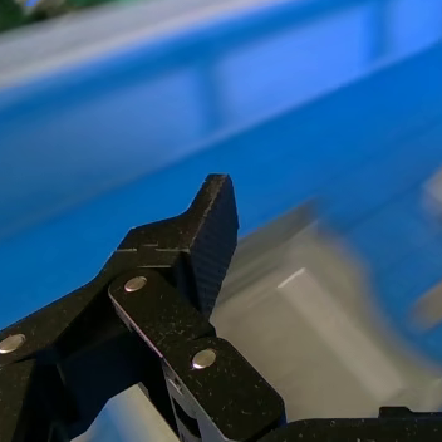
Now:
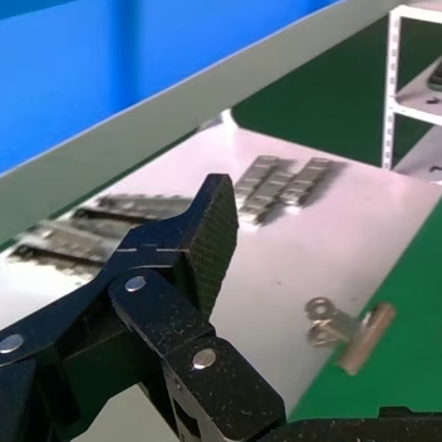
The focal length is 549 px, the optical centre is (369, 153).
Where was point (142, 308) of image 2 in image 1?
on the gripper
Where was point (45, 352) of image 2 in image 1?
on the gripper
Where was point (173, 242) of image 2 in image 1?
on the gripper
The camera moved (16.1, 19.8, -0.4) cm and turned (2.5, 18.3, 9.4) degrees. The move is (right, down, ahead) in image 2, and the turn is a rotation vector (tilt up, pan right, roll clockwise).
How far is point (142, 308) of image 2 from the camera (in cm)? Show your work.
In image 1: it moves with the camera, so can't triangulate
Depth ≈ 10.0 cm
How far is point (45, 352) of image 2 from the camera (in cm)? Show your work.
In image 1: it moves with the camera, so can't triangulate
Depth ≈ 9.2 cm
